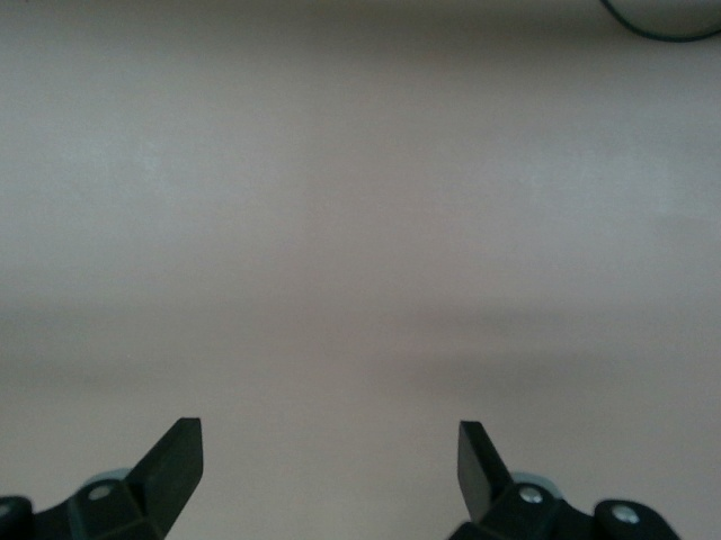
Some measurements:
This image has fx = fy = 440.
1. how far away is point (399,208) from the camera in this shot
(in cm) Just the number.
55.8
2. Looking at this photo, what's the depth of point (586,374)? (in cm) Just the number.
58.7
3. Find the distance between point (190,127) and the camera. (in cm) Just the number.
53.4
4. distance point (108,138) and point (399,208)
(in cm) Just the number.
36.8
5. Now find how far point (586,374) is from point (394,516). (in cm) Just the number.
32.5
